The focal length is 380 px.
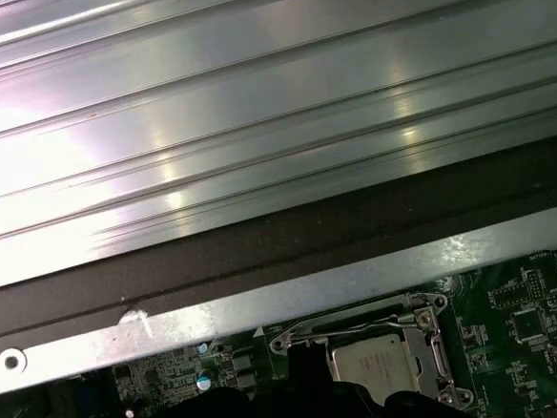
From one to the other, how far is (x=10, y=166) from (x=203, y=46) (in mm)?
147

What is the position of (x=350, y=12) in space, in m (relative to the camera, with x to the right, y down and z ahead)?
(0.045, -0.124, 0.238)

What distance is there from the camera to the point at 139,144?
0.241 metres

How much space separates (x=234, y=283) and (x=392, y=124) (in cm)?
21.2

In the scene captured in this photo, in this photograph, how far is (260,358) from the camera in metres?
0.213

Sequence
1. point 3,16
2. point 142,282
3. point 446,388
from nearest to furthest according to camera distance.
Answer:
point 142,282, point 446,388, point 3,16

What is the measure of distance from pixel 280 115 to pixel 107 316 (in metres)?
0.197

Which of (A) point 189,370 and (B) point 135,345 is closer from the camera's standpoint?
(B) point 135,345

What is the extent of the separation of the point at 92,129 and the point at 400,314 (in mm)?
219

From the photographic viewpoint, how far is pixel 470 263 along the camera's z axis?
6.5 centimetres

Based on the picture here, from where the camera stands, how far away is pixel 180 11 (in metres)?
0.236

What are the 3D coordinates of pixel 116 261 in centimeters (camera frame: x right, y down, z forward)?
(-2.7, 0.9, 6.3)

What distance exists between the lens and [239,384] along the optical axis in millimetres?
208

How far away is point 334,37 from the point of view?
239 millimetres

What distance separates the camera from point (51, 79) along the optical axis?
236 millimetres

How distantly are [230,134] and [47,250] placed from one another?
0.470 feet

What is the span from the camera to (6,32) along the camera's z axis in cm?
23.5

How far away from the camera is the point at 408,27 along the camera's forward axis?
0.786 feet

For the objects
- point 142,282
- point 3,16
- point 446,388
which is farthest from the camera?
point 3,16

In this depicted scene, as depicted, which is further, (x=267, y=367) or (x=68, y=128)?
(x=68, y=128)

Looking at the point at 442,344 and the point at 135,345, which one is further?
the point at 442,344

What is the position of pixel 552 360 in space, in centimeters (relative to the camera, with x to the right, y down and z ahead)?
(15.5, 8.5, 21.4)

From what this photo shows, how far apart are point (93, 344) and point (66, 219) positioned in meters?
0.211
